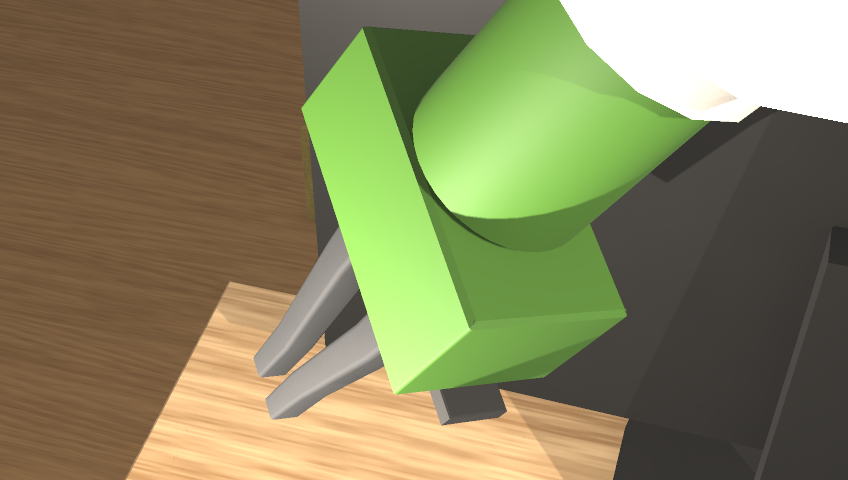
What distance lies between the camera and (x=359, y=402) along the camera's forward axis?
2.979ft

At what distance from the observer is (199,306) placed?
6.656 feet

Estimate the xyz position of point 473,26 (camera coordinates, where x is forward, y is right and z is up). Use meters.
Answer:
(0.613, 0.023, 0.100)

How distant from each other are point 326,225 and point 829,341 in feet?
0.908

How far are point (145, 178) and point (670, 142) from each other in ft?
6.501

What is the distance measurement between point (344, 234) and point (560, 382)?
15.44 inches

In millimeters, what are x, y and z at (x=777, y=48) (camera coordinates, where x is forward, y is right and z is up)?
(270, 73, 40)

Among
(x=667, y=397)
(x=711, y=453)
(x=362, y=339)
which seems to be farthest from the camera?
(x=711, y=453)

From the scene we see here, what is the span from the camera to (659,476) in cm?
85.3

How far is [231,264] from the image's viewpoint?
209.4cm

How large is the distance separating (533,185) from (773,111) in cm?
28.6

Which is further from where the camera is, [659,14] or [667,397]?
[667,397]

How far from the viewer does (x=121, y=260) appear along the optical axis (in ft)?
6.888

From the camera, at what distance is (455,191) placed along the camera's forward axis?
1.181 feet

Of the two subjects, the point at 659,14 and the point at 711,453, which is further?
the point at 711,453

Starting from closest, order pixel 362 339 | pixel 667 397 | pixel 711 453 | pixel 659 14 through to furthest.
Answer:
1. pixel 659 14
2. pixel 362 339
3. pixel 667 397
4. pixel 711 453

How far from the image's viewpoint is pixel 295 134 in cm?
232.3

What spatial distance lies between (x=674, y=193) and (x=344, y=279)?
0.250m

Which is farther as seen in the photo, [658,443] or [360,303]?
[658,443]

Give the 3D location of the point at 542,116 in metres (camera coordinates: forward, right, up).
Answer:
(0.331, 0.030, 0.031)

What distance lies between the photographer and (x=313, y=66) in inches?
25.93

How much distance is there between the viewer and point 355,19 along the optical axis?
63.0cm

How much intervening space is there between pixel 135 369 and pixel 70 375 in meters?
0.095
